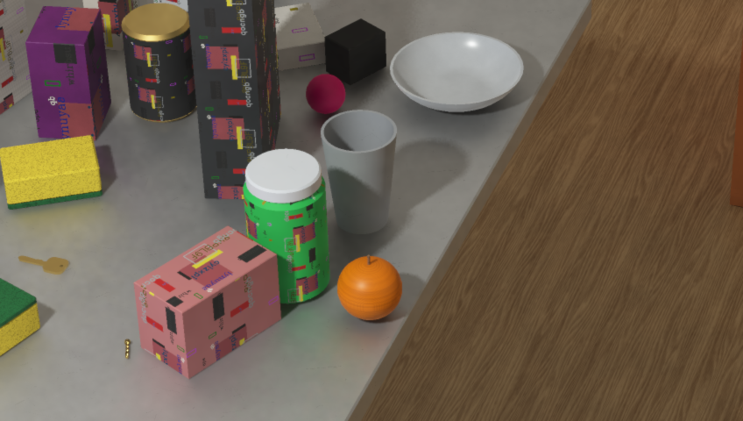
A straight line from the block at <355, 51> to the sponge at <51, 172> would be 0.37 m long.
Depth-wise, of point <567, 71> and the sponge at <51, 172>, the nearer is the sponge at <51, 172>.
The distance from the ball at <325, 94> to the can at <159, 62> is 0.18 m.
